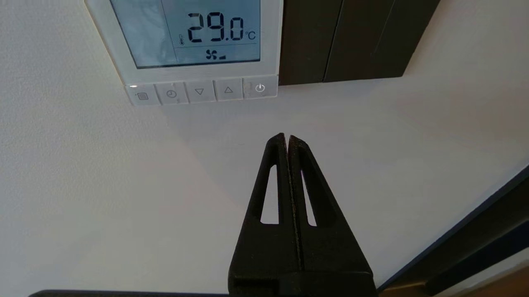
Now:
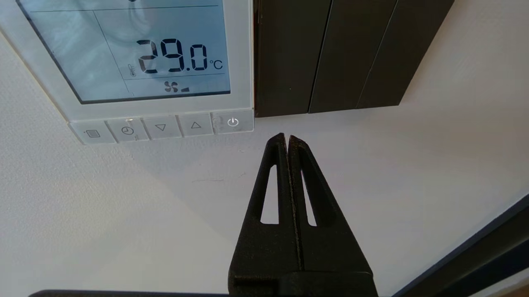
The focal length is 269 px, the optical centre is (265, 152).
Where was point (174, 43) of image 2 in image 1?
[218, 15]
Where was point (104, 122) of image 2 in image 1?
[153, 85]
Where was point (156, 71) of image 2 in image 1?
[201, 40]
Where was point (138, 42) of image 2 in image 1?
[189, 15]
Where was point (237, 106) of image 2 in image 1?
[264, 73]
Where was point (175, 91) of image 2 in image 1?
[214, 59]
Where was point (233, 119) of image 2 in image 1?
[260, 85]
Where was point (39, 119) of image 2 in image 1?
[94, 86]
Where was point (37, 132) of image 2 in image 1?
[91, 97]
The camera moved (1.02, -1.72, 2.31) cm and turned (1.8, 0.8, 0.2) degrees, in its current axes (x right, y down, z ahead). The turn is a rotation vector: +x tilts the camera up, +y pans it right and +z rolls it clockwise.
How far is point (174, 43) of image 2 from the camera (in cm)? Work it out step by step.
Match in image 1: (218, 15)
Lens distortion: small
Corrected for the turn = (218, 15) rotated by (-1.8, -0.8, -0.2) degrees = (214, 25)
Shift in x = 214 - 174 = 40 px
Pixels from centre = 214 - 265 = -51 px
Depth = (focal length * move right - pixels from centre * move ahead) / shift = (269 * 1.02 - (-51) * 2.31) / 40 = (274.38 - (-117.81)) / 40 = 392.19 / 40 = 9.8 cm
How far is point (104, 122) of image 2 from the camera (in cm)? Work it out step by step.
Match in image 1: (153, 85)
Lens distortion: small
Corrected for the turn = (153, 85) rotated by (-1.8, -0.8, -0.2) degrees = (149, 94)
Shift in x = 149 - 104 = 45 px
Pixels from centre = 149 - 265 = -116 px
Depth = (focal length * move right - pixels from centre * move ahead) / shift = (269 * 1.02 - (-116) * 2.31) / 45 = (274.38 - (-267.96)) / 45 = 542.34 / 45 = 12.1 cm
